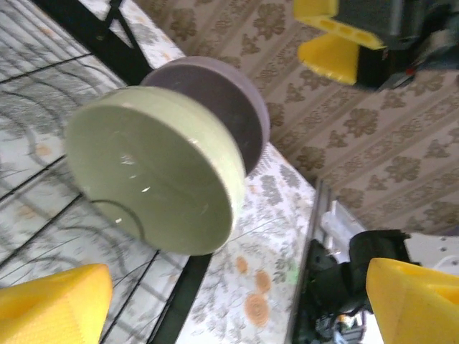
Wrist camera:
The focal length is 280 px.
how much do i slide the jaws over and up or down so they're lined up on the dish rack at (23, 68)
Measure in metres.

0.241 to the left, then 0.041 up

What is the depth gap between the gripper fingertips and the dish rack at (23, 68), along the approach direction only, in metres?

0.265

